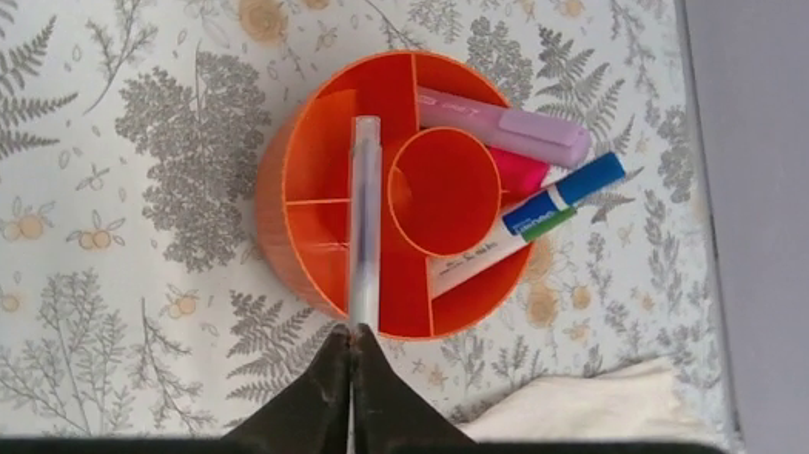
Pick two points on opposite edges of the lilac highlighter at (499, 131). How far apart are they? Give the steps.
Physical size ≈ 2.1 cm
Edge pixels: (496, 147), (506, 108)
Apparent size = √((506 - 496)² + (147 - 108)²) = 40 px
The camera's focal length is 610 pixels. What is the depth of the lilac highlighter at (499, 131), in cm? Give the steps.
Depth = focal length · physical size / apparent size = 610 · 2.1 / 40 = 32.0 cm
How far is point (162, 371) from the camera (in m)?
0.356
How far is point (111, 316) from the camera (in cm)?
34.5
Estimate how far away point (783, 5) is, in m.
0.452
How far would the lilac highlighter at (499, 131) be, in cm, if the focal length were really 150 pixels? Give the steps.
Depth = focal length · physical size / apparent size = 150 · 2.1 / 40 = 7.9 cm
